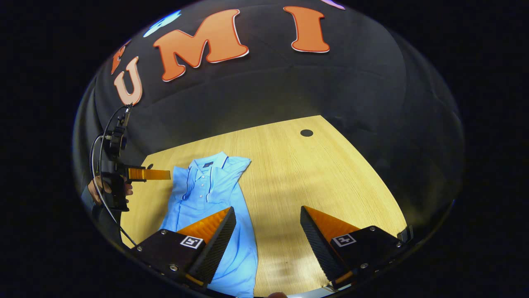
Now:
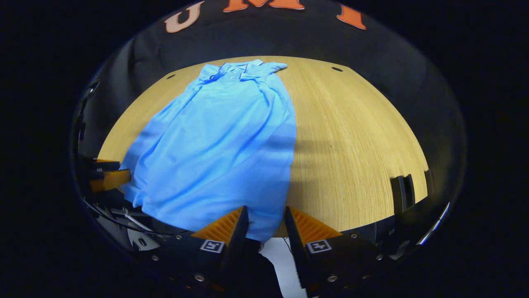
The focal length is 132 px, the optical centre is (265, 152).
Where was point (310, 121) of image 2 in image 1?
[271, 251]
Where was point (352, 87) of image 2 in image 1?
[322, 171]
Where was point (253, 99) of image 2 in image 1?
hidden
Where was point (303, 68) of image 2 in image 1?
[268, 153]
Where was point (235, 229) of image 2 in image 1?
on the gripper
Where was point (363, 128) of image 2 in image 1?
hidden
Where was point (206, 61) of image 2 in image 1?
[176, 145]
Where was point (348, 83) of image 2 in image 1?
[318, 163]
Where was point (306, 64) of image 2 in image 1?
[271, 140]
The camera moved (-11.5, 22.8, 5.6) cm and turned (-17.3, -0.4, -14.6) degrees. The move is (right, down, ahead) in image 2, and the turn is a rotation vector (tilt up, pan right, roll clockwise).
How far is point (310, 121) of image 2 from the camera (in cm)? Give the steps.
Same point in image 1: (271, 251)
Lens distortion: too large to triangulate
Estimated depth ~ 21.4 cm
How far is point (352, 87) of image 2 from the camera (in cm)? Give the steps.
Same point in image 1: (322, 171)
Lens distortion: too large to triangulate
Estimated depth ~ 30.6 cm
